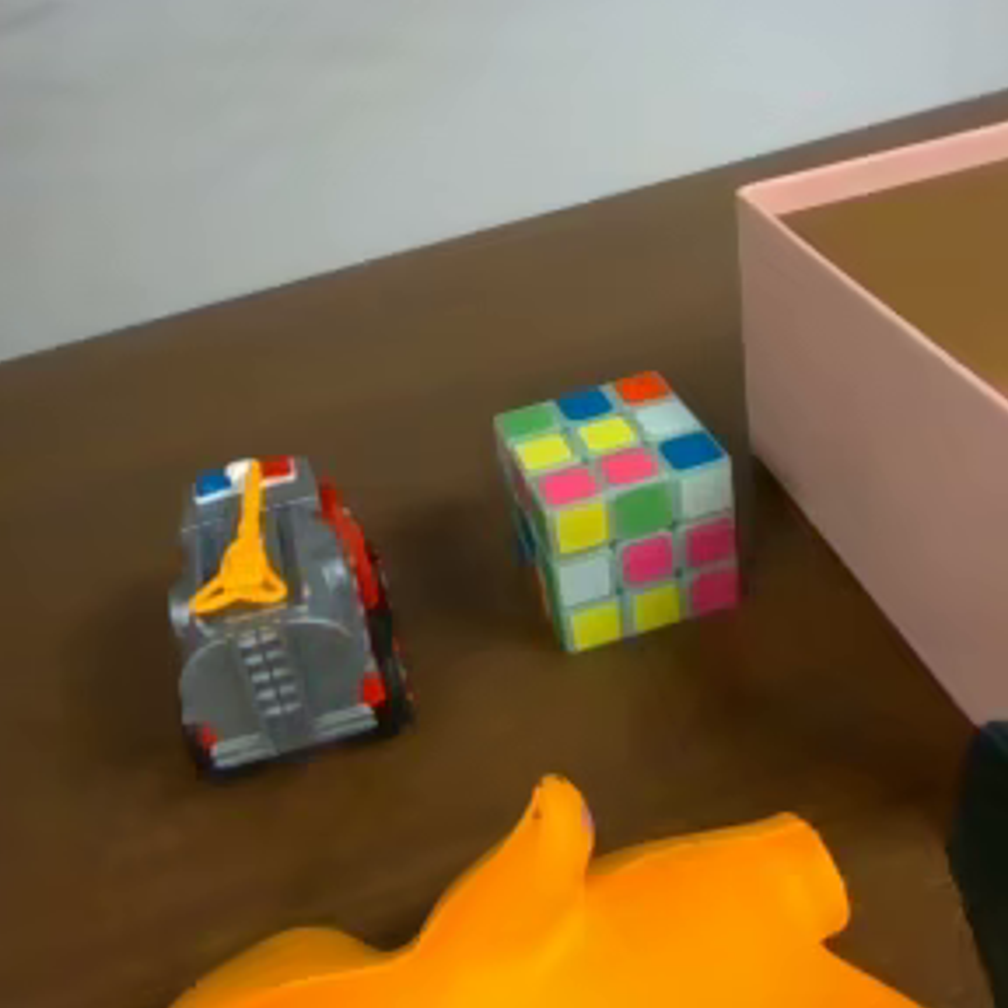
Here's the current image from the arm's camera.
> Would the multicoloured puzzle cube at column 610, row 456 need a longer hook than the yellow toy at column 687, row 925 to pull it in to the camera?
yes
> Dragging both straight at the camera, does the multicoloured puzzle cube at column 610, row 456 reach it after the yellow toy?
yes
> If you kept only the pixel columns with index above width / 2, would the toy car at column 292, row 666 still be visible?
no
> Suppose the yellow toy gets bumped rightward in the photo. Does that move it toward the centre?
no
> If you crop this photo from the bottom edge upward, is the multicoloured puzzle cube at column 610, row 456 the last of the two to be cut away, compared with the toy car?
yes
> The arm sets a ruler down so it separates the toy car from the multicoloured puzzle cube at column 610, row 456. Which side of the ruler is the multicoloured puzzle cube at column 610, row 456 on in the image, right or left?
right
